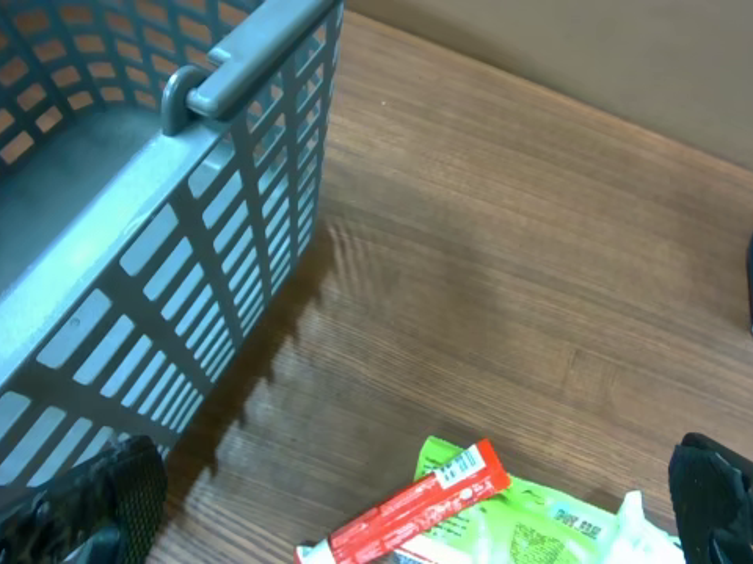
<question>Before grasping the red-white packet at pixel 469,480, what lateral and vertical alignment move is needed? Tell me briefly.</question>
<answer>3.3 cm right and 19.4 cm down.</answer>
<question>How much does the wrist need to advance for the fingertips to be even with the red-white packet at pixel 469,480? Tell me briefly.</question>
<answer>It's 17.5 cm.</answer>
